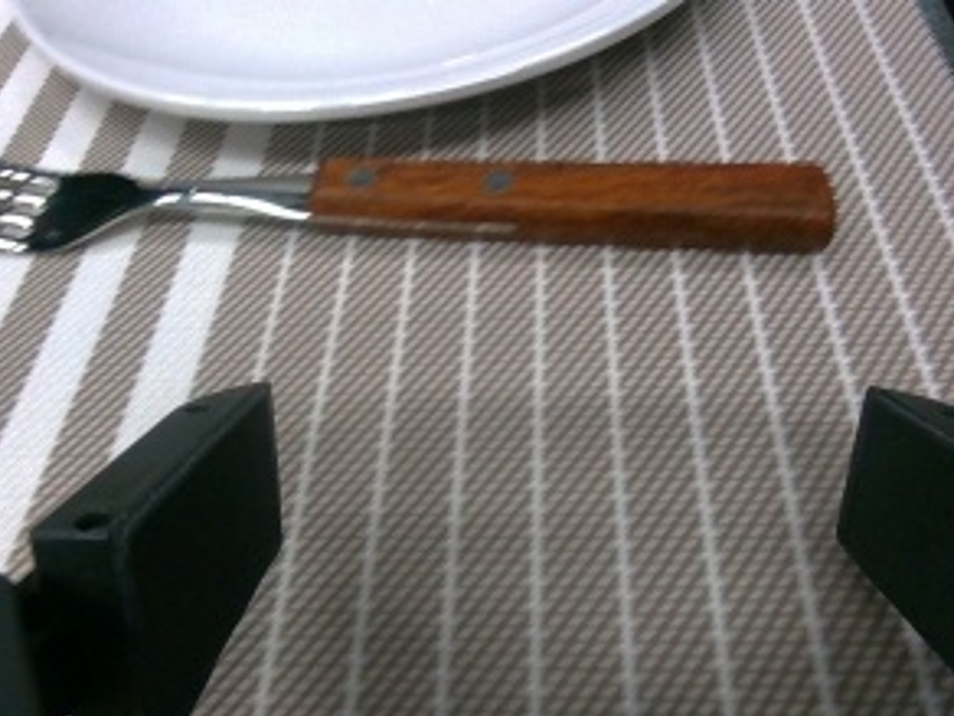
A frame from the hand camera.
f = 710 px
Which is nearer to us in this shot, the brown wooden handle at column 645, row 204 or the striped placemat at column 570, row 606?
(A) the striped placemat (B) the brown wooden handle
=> (A) the striped placemat
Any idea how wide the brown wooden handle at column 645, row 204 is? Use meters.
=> 0.015 m
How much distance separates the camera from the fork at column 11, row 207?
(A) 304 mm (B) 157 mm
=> (B) 157 mm
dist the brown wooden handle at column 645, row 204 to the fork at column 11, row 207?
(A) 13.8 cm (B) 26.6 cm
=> (A) 13.8 cm
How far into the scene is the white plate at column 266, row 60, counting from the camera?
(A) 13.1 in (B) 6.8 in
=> (B) 6.8 in
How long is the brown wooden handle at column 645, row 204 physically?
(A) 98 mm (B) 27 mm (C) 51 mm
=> (A) 98 mm
